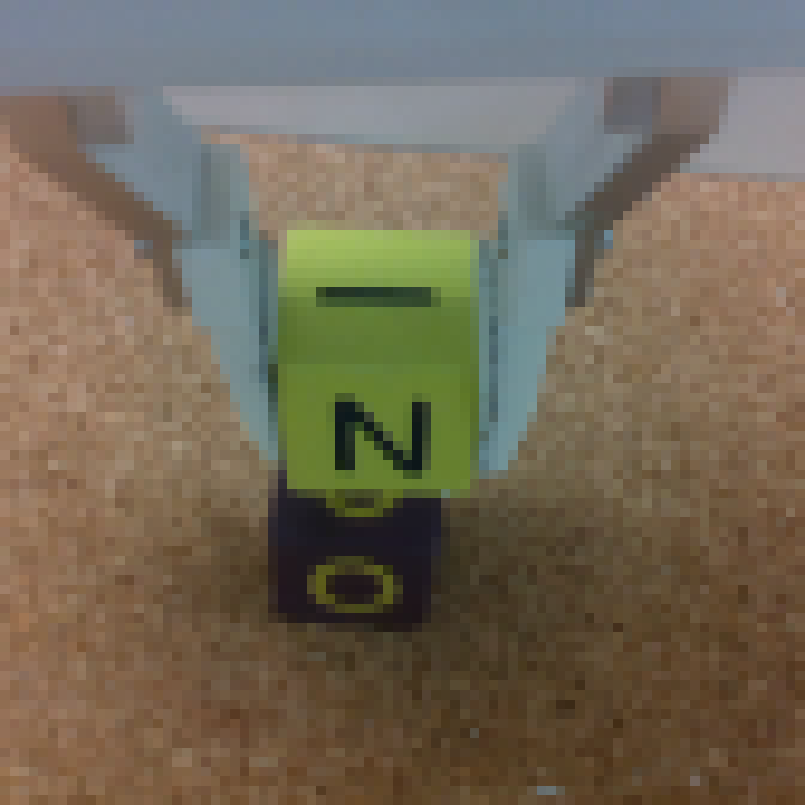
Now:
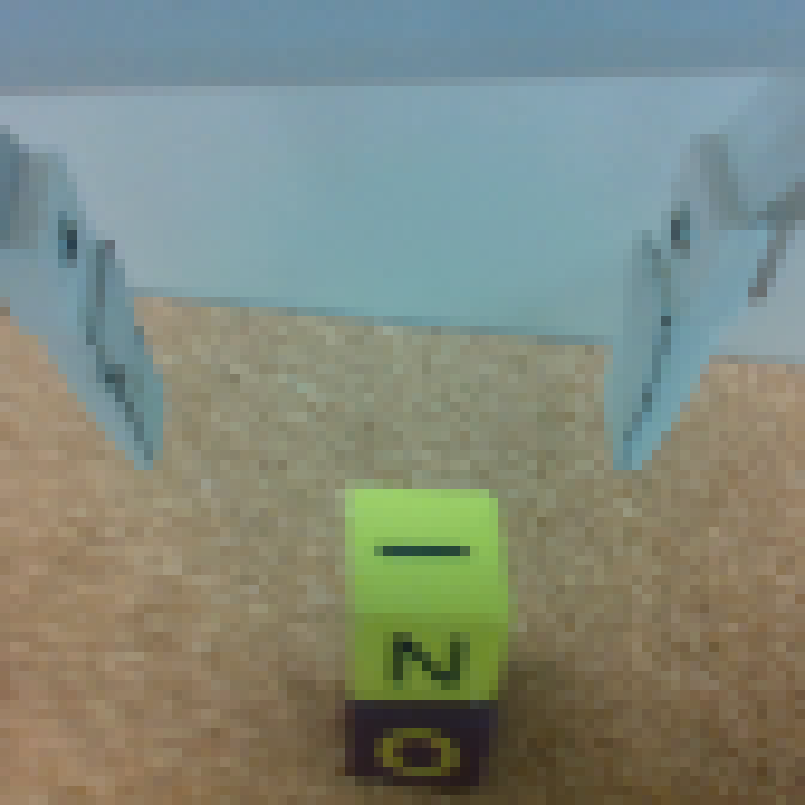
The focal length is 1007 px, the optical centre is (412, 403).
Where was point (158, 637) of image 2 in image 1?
[60, 477]
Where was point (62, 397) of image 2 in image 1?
out of view
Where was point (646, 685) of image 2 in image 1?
[614, 513]
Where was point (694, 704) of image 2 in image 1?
[668, 531]
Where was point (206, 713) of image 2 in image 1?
[115, 556]
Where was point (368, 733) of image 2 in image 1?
[295, 561]
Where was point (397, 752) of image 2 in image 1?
[331, 587]
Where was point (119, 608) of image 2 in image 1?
[16, 447]
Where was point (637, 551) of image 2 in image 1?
[604, 375]
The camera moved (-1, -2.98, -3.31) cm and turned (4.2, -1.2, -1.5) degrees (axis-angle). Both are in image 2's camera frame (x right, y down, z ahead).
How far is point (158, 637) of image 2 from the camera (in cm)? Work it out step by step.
Same point in image 1: (60, 477)
Lens distortion: small
Corrected for the turn = (60, 477) rotated by (-4.2, 1.2, 1.5) degrees = (78, 542)
Disparity in y = 542 - 637 = -95 px
Pixels from centre = 542 - 403 = 139 px
Depth = (focal length * move down - pixels from centre * move ahead) / disparity = (1007 * (-2.98) - 139 * (-3.31)) / (-95) = (-3000.86 - (-460.09)) / (-95) = -2540.77 / (-95) = 26.7 cm
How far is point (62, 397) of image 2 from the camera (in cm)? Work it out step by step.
Same point in image 1: out of view, so can't triangulate
Estimated depth: about 32.2 cm
